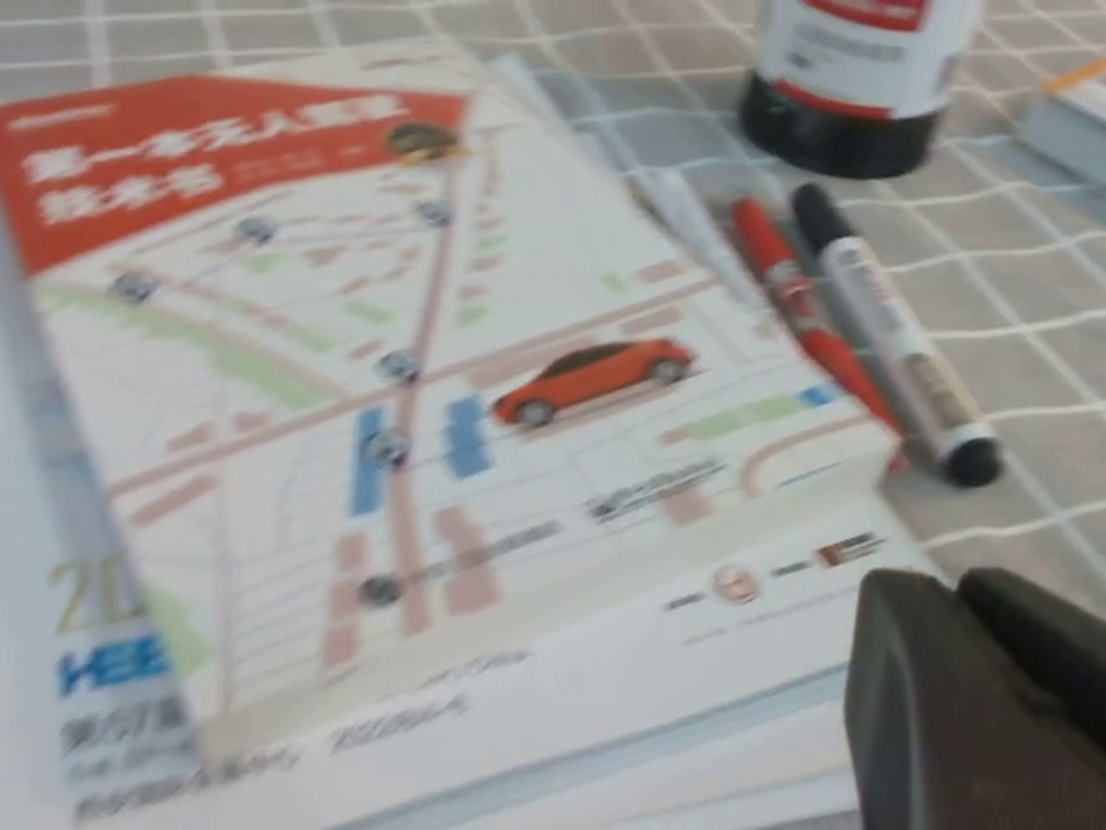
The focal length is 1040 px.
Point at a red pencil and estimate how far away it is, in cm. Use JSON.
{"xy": [788, 286], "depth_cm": 35.6}
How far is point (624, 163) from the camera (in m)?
0.42
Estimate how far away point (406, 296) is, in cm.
30.1
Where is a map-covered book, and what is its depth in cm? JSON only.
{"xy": [412, 396], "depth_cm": 27.4}
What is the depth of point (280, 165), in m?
0.34
